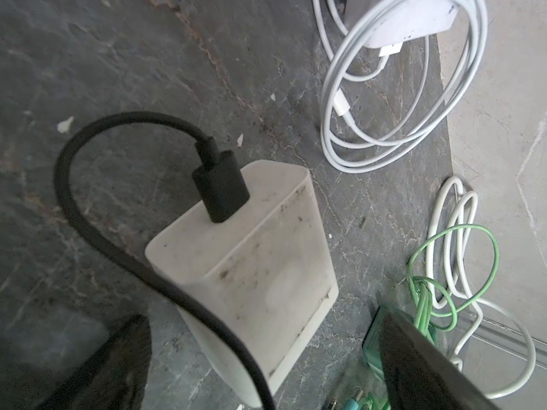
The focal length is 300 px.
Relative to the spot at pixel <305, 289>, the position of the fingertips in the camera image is lower.
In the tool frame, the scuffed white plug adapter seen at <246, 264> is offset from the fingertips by 5 millimetres left, 26 millimetres up and 3 millimetres forward.
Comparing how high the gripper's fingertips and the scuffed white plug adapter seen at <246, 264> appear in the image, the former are lower.
